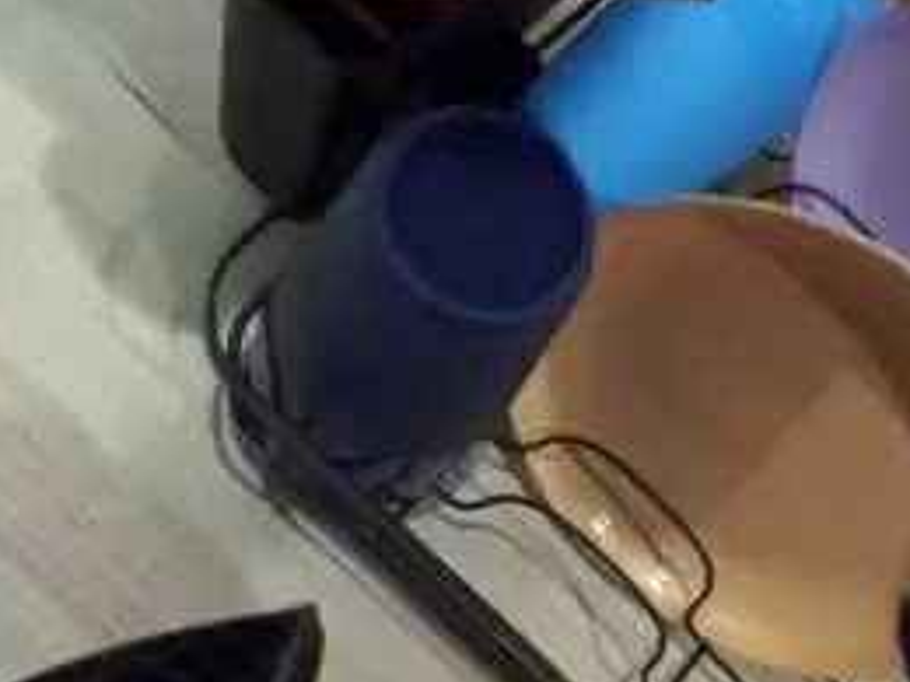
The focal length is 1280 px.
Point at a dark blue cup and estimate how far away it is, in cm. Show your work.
Position in the image: (432, 278)
Opposite edges: (324, 225), (539, 356)
Size in the image = sqrt((539 - 324)**2 + (356 - 225)**2) = 252 px
Physical size ~ 5.7 cm
Depth = focal length * physical size / size in the image = 1280 * 5.7 / 252 = 29.0 cm
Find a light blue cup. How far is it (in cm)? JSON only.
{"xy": [684, 82], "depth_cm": 40.1}
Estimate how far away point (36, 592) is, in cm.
38.0
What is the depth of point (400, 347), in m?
0.291
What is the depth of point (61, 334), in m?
0.394
